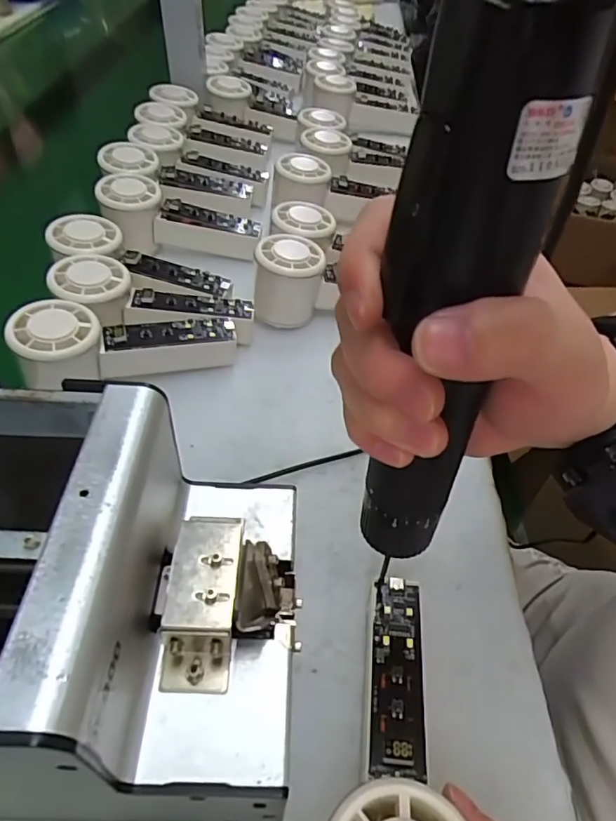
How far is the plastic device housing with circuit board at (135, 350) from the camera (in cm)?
38.8
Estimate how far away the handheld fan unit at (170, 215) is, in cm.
51.7
